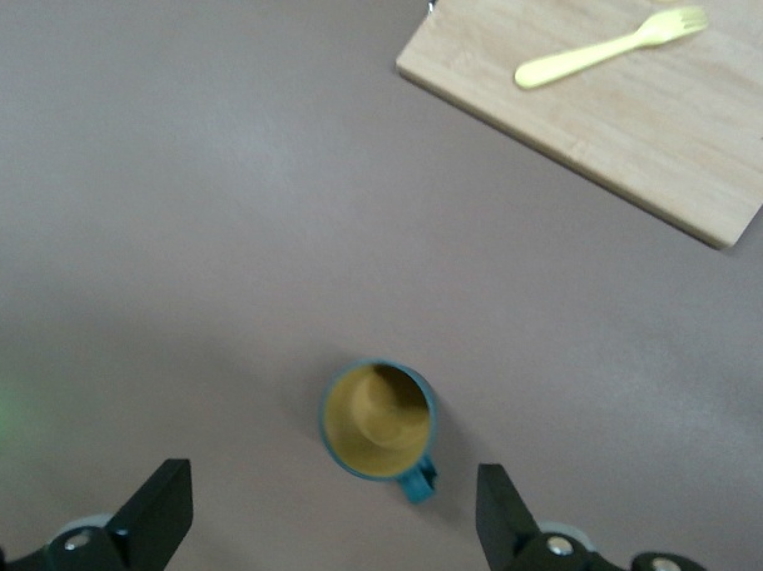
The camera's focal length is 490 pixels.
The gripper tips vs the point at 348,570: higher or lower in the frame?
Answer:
higher
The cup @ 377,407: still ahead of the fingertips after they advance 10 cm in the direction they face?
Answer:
yep
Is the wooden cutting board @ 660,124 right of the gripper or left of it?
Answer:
right
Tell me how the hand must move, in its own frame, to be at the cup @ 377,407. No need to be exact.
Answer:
2 cm to the right, 5 cm down, 26 cm forward
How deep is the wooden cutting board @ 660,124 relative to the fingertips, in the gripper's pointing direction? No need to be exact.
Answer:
26 cm
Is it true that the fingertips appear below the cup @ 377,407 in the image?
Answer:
yep
